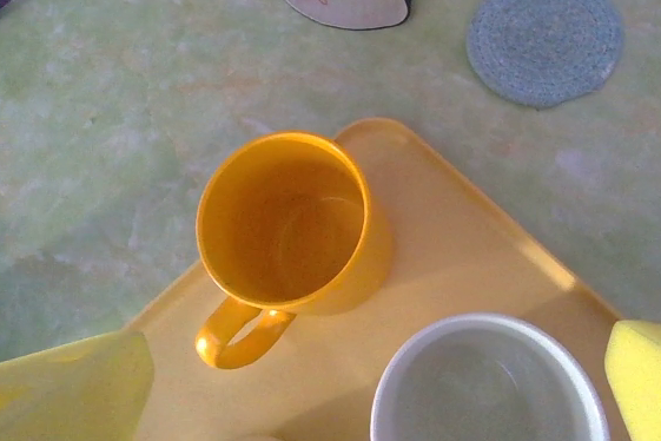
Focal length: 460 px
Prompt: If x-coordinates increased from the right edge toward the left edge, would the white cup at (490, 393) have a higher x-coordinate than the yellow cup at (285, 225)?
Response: No.

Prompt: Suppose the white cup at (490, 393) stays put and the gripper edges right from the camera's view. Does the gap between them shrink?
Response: Yes.

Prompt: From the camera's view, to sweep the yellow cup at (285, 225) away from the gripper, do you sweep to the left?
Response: Yes.

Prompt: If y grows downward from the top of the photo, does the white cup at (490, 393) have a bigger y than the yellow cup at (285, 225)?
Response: Yes.

